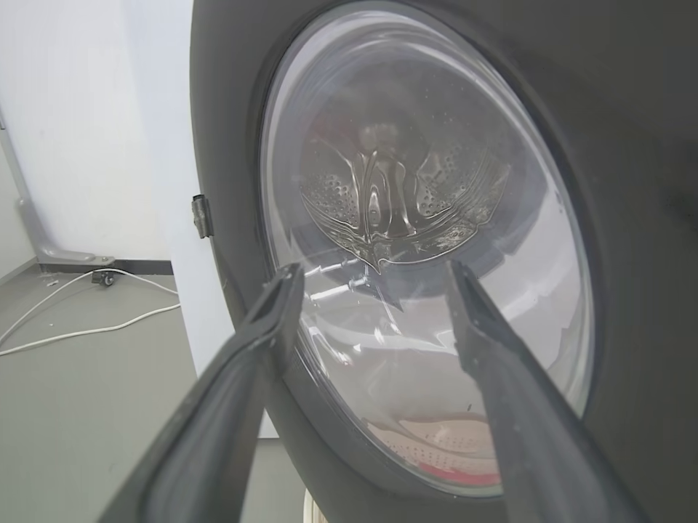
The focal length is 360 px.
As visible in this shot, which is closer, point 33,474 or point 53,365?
point 33,474

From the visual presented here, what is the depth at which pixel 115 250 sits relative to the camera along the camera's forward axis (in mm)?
1118

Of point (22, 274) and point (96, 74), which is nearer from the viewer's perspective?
point (96, 74)

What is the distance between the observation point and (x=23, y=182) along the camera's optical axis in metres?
1.017

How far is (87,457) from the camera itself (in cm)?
63.7

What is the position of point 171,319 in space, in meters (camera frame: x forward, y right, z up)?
(0.971, -0.460, -0.150)

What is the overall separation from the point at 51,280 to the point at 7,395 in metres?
0.468

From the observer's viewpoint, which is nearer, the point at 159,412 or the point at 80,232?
the point at 159,412

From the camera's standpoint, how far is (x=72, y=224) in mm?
1077

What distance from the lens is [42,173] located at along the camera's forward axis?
1004mm

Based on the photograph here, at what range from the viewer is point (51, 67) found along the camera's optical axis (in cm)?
87.5

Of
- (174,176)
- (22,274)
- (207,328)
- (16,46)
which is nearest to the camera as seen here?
(174,176)

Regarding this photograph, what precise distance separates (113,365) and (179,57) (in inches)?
28.56

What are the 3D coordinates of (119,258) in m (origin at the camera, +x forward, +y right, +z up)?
(1.130, -0.691, 0.010)

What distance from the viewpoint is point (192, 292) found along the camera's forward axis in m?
0.491

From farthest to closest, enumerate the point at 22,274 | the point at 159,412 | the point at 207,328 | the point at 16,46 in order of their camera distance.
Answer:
the point at 22,274 → the point at 16,46 → the point at 159,412 → the point at 207,328

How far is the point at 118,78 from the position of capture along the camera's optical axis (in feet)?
2.898

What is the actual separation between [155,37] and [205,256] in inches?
9.41

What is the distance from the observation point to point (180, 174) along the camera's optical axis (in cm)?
41.2

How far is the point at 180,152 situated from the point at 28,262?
999 millimetres

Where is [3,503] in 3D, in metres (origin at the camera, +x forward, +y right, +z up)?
(0.564, -0.533, -0.374)

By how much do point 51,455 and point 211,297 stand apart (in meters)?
0.458

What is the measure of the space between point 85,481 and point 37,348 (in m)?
0.432
